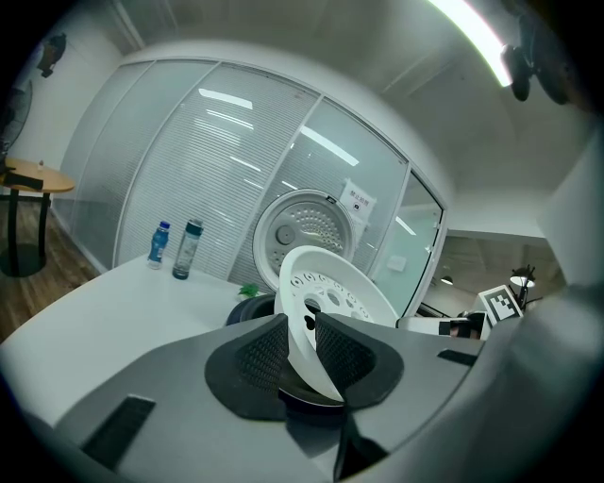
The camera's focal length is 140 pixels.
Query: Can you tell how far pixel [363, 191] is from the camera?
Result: 1117 millimetres
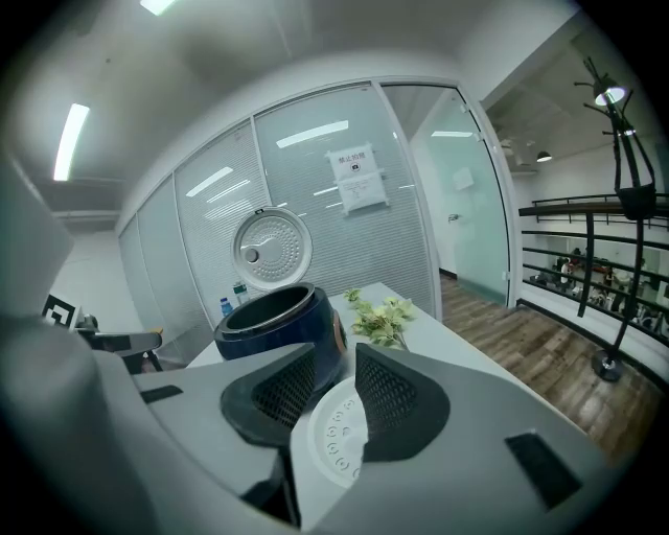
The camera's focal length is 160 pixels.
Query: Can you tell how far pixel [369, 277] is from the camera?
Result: 1186 millimetres
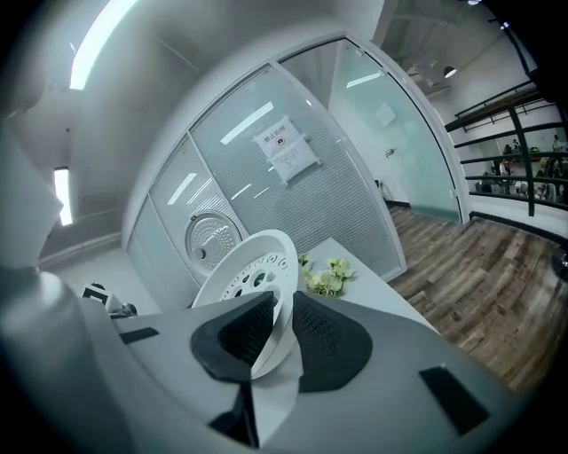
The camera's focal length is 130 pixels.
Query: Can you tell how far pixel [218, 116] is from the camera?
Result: 1016 millimetres
